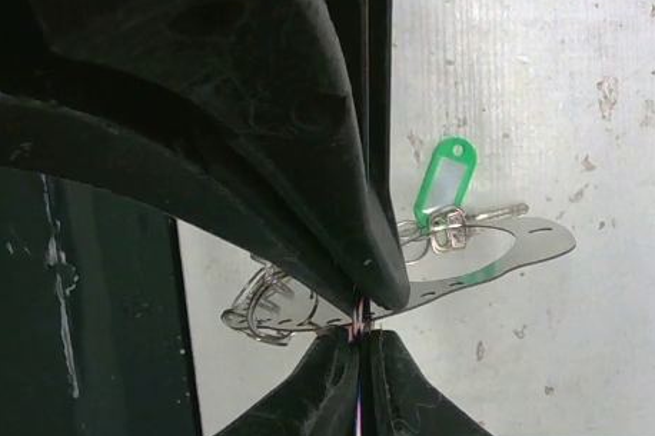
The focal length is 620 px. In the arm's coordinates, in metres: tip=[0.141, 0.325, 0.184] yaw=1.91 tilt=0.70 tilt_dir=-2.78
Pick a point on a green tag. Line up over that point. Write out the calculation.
Green tag: pixel (452, 163)
Going straight down, the gripper lands at: (369, 235)
Error right in the image: about 0.042 m
Error up in the image: about 0.038 m
Image right, in the arm's axes = (cos(yaw), sin(yaw)) = (cos(1.91), sin(1.91)) = (-0.333, 0.943)
Image up, in the arm's axes = (-sin(yaw), cos(yaw)) = (-0.943, -0.333)
Move = error right * image right + error up * image up = 0.042 * (-0.333, 0.943) + 0.038 * (-0.943, -0.333) = (-0.050, 0.027) m
New position = tip + move = (0.141, 0.325) + (-0.050, 0.027) = (0.091, 0.352) m
Length of the move = sqrt((-0.050)^2 + 0.027^2) = 0.057 m
Lined up before moving (within 0.02 m)? 0.057 >= 0.02, so no
